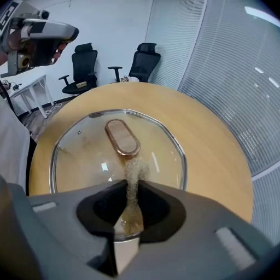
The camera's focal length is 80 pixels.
Q: depth of the handle located at (x=121, y=137)
A rough figure will do.
A: about 116 millimeters
Q: What depth would a depth sensor at the camera report for the lid located at (x=84, y=159)? A rough figure will do.
A: about 152 millimeters
Q: Point (x=114, y=108) and the handle located at (x=121, y=137): distance? A rough figure will do.
A: about 206 millimeters
Q: So how far away from us is point (x=114, y=108) in this picture? A rough figure will do.
A: about 276 millimeters
Q: Which is at a greater distance from the camera, point (x=112, y=100) or point (x=75, y=84)?
A: point (x=75, y=84)
Q: How far off is the lid located at (x=84, y=159) from point (x=112, y=100)? A rough figure will do.
A: about 251 millimeters
Q: distance camera point (x=142, y=115)
A rough figure will do.
A: about 269 millimeters
Q: I want to know how far point (x=75, y=112) is from point (x=174, y=98). A rough figure will do.
A: about 515 millimeters
